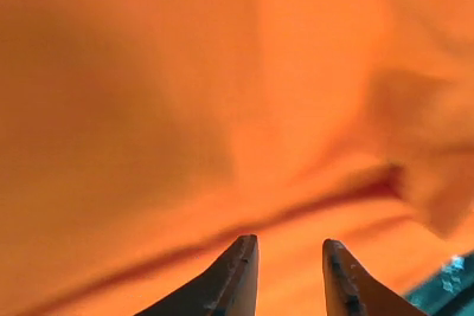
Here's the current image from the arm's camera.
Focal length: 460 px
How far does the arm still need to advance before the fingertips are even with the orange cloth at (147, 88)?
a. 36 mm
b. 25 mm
b
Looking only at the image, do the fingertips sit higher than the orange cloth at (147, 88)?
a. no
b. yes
a
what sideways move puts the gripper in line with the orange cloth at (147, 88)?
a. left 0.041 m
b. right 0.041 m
a
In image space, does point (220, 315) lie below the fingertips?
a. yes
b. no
a
